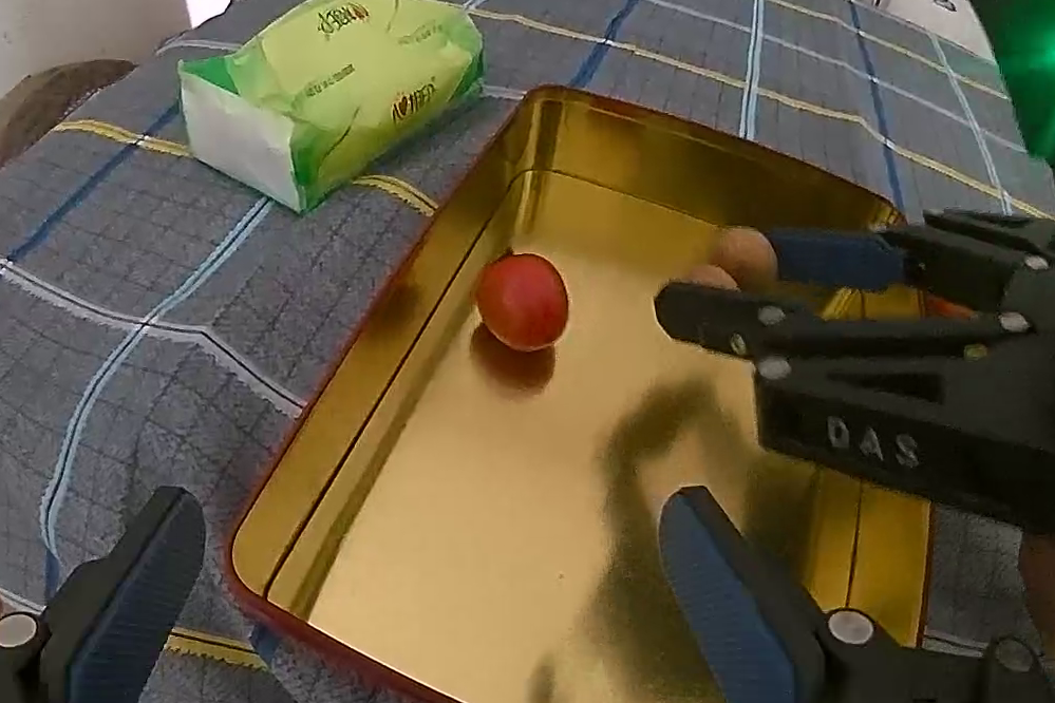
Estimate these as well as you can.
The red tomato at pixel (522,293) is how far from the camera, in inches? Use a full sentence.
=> The distance from the camera to the red tomato at pixel (522,293) is 8.5 in.
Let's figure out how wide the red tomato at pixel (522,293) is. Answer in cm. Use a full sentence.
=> Width-wise, the red tomato at pixel (522,293) comes in at 3.0 cm.
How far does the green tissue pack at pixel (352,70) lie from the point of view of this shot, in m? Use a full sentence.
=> The estimated depth of the green tissue pack at pixel (352,70) from the camera is 0.274 m.
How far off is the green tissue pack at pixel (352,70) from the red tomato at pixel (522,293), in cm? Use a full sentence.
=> The red tomato at pixel (522,293) and the green tissue pack at pixel (352,70) are 13.5 cm apart.
